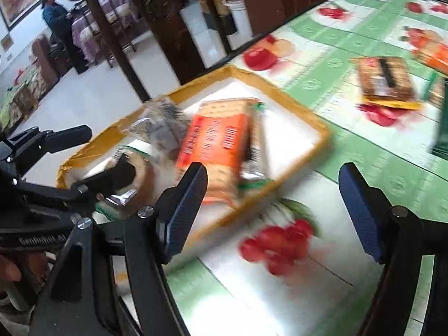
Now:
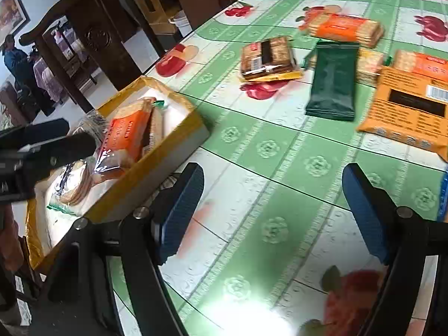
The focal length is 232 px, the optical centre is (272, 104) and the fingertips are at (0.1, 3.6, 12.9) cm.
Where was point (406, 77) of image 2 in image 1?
out of view
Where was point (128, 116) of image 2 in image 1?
[222, 117]
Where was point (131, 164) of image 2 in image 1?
[236, 186]
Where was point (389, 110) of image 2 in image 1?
out of view
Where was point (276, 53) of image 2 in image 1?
[398, 76]
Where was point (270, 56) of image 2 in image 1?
[391, 78]
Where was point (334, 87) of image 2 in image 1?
out of view
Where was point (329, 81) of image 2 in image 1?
out of view
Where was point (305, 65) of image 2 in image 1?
[425, 97]
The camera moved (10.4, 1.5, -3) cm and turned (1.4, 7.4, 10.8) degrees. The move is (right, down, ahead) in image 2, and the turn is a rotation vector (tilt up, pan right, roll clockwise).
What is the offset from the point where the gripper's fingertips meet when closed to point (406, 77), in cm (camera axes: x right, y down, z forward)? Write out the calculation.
Same point in image 1: out of view, so can't triangulate
Depth ≈ 19.4 cm
Right of the camera ≈ 12.8 cm
Down from the camera ≈ -2.5 cm
From the fingertips = (right, down, depth) − fingertips = (12.8, -2.5, 19.4) − (0.1, 3.6, 12.9) = (12.7, -6.1, 6.5) cm
If I closed now, would that point be between the fingertips? no
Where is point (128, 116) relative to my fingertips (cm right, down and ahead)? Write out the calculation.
Same point in image 1: (222, 117)
Lens distortion: too large to triangulate
Depth ≈ 24.1 cm
Right of the camera ≈ -17.5 cm
Down from the camera ≈ 1.4 cm
From the fingertips = (right, down, depth) − fingertips = (-17.5, 1.4, 24.1) − (0.1, 3.6, 12.9) = (-17.6, -2.2, 11.2) cm
If I closed now, would that point be between the fingertips? no
